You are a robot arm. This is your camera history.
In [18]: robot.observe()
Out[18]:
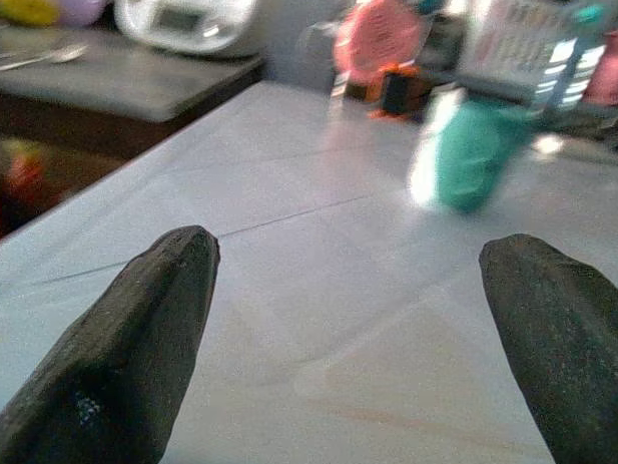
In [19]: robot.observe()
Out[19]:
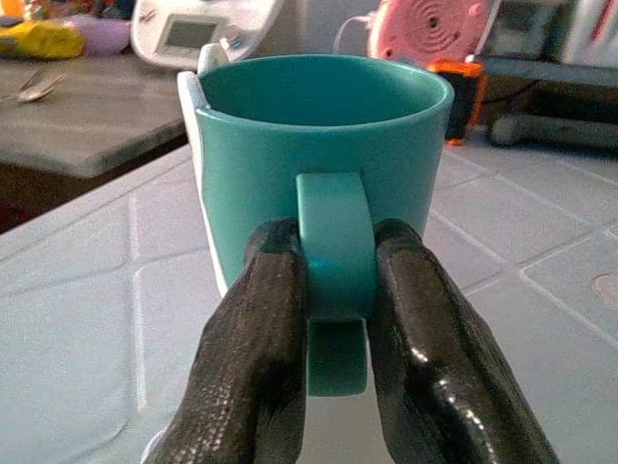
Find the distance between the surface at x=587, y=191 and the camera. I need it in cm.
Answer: Around 36.3 centimeters.
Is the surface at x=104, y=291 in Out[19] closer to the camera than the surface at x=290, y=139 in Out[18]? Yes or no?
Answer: Yes.
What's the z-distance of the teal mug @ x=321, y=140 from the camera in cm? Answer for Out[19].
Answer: Around 9.3 centimeters.
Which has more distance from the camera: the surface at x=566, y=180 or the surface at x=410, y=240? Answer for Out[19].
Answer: The surface at x=566, y=180.
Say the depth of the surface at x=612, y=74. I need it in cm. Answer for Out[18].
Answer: Around 77.5 centimeters.
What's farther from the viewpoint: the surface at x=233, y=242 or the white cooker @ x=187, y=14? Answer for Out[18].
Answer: The white cooker @ x=187, y=14.
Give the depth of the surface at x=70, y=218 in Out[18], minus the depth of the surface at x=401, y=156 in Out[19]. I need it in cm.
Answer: 14.1 centimeters.
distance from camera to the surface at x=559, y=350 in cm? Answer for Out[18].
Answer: Around 7.3 centimeters.
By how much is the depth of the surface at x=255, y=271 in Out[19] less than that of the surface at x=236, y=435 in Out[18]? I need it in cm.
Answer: 7.1 centimeters.
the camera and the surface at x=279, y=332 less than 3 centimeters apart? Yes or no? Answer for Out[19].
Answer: No.
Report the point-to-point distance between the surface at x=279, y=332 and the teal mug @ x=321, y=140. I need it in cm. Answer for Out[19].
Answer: Around 4.8 centimeters.
